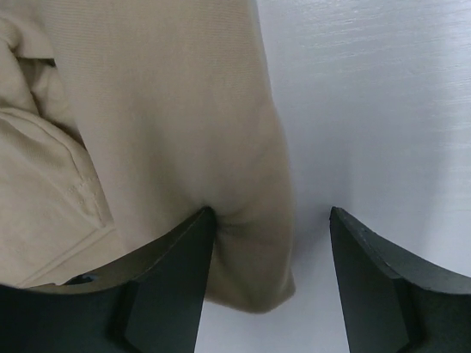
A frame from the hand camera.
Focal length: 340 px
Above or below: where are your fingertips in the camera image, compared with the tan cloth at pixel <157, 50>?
Below.

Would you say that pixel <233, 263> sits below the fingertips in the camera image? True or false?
True.

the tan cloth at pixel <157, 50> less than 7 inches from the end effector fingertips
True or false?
True.

